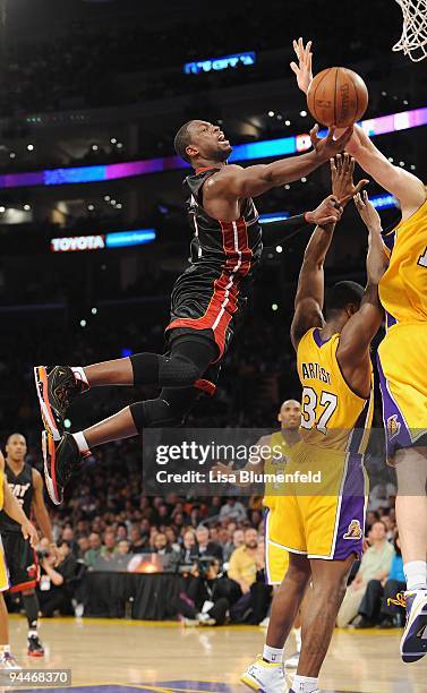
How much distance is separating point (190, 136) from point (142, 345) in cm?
2143

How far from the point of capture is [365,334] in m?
5.62

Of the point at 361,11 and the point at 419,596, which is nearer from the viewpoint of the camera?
the point at 419,596

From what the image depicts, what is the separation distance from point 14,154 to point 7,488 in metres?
24.0

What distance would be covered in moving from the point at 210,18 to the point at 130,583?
73.9 feet

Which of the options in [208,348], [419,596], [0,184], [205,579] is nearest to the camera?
[419,596]

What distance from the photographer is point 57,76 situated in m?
31.5

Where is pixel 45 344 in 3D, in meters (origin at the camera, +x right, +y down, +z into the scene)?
(-4.95, -0.05, 28.38)

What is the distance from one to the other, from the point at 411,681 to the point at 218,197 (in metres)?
4.26

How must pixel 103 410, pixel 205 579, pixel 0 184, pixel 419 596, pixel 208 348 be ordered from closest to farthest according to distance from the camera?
1. pixel 419 596
2. pixel 208 348
3. pixel 205 579
4. pixel 103 410
5. pixel 0 184

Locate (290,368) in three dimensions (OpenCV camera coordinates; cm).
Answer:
(190, 55, 2370)

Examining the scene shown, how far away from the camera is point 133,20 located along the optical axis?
3412 cm

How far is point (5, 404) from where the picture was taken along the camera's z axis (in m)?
26.5

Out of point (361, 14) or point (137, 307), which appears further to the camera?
point (137, 307)

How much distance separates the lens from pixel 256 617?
41.8 ft

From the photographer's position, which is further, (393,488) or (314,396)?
(393,488)

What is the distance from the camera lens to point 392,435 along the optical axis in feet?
15.2

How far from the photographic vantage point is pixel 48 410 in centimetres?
557

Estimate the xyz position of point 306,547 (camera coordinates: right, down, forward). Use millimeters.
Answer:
(566, 1224, 5848)

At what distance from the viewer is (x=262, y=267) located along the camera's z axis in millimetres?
26453

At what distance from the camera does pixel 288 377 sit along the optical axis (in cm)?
2359

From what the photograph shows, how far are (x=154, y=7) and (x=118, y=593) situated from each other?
24.8m

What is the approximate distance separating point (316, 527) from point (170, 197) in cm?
2785
